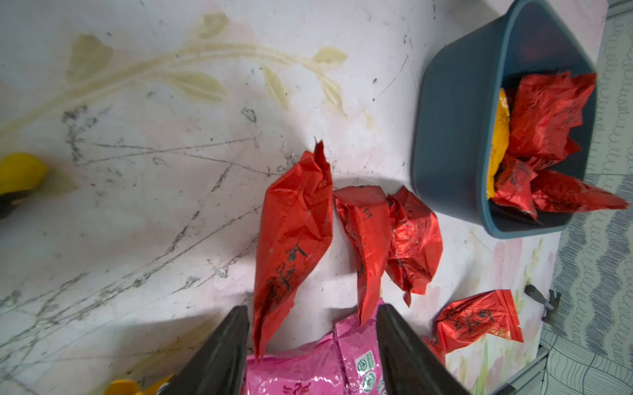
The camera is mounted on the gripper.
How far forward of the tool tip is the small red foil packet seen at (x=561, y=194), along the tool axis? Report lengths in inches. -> Roughly 5.9 inches.
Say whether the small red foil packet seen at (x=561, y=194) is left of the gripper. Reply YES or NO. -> NO
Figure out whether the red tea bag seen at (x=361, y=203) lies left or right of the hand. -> Right for the red tea bag seen at (x=361, y=203).
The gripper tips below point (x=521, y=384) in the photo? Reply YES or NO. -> NO.
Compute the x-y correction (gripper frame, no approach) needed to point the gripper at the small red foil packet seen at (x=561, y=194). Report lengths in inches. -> Move the gripper 10.6 inches to the right and 0.9 inches down.
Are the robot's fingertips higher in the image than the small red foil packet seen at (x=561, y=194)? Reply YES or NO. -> NO.
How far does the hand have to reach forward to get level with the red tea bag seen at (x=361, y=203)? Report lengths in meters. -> About 0.071 meters, forward only.
